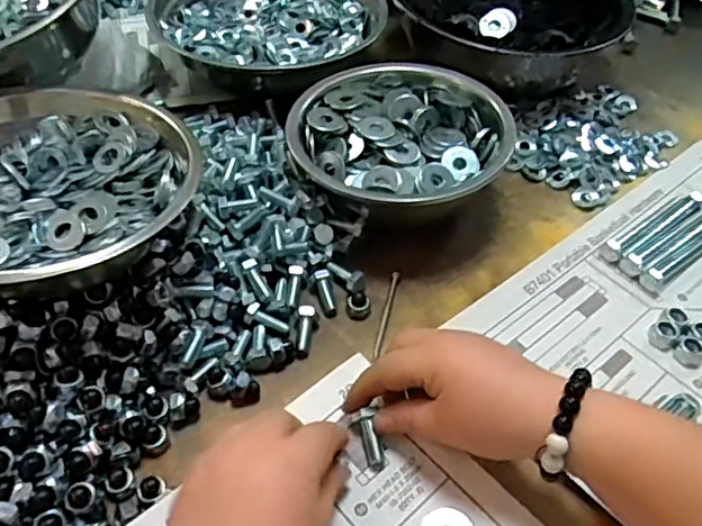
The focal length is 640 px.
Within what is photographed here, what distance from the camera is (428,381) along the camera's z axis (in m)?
0.331

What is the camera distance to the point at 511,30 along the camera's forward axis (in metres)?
0.605

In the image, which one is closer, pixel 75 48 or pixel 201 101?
pixel 75 48

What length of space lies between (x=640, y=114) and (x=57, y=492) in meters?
0.611

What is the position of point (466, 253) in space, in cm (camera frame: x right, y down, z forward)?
(9.2, -0.8, 50.8)

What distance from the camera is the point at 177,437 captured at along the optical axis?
397 millimetres

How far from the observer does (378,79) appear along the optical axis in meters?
0.560

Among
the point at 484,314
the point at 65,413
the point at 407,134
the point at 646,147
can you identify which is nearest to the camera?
the point at 65,413

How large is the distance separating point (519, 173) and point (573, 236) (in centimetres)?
8.3

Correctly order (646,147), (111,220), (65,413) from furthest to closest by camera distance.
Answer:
(646,147) > (111,220) > (65,413)

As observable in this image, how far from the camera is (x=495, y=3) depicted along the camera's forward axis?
63.6 cm

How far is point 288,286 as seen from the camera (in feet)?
1.539

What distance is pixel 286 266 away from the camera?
472 millimetres

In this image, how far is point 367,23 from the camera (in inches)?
25.41

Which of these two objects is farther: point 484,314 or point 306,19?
point 306,19

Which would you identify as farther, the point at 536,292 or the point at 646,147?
the point at 646,147

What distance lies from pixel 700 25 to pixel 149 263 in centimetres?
71.6

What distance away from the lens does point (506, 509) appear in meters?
0.339

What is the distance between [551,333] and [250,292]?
0.701 feet

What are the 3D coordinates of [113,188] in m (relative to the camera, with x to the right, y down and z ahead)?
(-0.153, -0.048, 0.417)

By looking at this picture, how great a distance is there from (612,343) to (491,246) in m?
0.119

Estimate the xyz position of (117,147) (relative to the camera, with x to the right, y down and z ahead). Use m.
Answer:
(-0.152, -0.075, 0.423)

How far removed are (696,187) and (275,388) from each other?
16.23 inches
